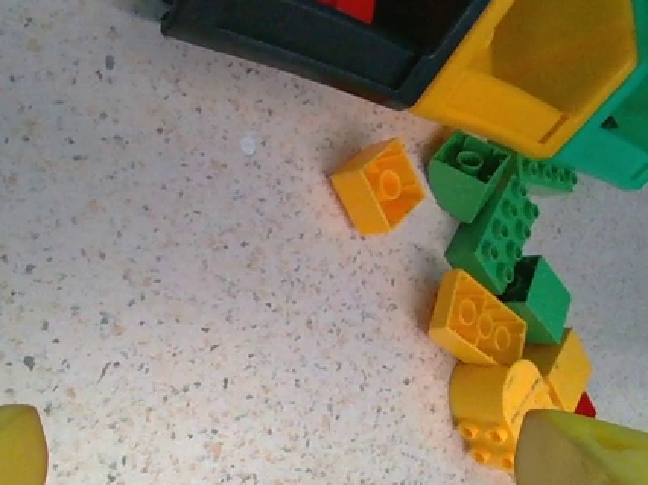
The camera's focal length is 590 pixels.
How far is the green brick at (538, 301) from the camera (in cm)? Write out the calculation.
True span ≈ 4.5 cm
Edges: (516, 265), (561, 338)
Span in the image = √((561 − 516)² + (338 − 265)²) = 86 px
Distance = focal length × true span ÷ span in the image = 590 × 4.5 ÷ 86 = 30.9 cm
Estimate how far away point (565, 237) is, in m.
0.398
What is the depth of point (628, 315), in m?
0.445
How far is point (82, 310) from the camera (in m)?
0.194
